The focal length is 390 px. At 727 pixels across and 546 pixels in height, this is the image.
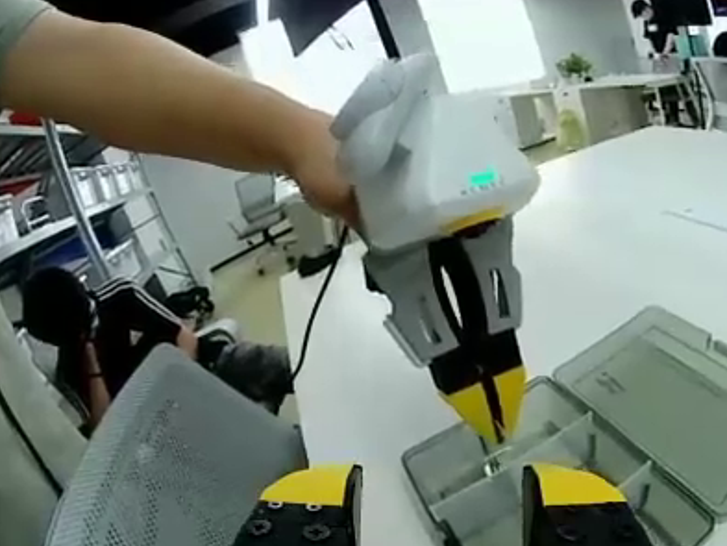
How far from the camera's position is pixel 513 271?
20.2cm

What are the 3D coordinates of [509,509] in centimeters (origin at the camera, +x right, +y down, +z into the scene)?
(9.0, 15.4, 20.6)

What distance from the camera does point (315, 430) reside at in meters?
0.361

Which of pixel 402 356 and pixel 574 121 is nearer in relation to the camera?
pixel 402 356

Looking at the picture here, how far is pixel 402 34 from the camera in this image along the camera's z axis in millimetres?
4121

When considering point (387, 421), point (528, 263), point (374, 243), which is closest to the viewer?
point (374, 243)

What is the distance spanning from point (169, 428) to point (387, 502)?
0.589ft

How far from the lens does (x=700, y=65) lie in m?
1.350

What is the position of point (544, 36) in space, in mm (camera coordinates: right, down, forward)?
(2292, -3280, 4171)

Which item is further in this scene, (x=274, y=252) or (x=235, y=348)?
(x=274, y=252)

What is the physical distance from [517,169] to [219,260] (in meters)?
4.719

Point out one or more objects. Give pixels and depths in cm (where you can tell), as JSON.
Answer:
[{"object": "grey mesh chair", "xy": [158, 519]}, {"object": "box", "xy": [681, 402], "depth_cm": 19.6}]

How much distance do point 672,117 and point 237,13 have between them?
4646 millimetres

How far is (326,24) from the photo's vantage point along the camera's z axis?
2.807 feet

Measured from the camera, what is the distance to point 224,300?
3.447 meters

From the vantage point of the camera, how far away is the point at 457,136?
0.138 meters

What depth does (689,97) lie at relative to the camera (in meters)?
2.556

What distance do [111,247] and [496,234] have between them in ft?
10.052
